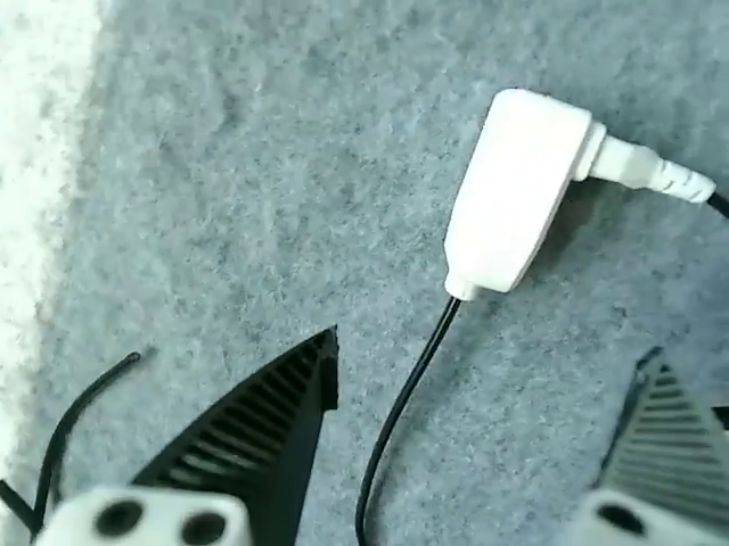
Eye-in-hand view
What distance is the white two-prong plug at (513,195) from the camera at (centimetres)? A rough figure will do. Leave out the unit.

12

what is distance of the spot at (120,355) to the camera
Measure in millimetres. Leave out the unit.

187

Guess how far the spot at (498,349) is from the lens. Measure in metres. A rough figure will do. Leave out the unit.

0.17

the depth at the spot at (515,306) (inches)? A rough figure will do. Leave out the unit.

6

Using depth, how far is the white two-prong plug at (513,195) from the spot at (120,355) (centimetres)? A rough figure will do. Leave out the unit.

15

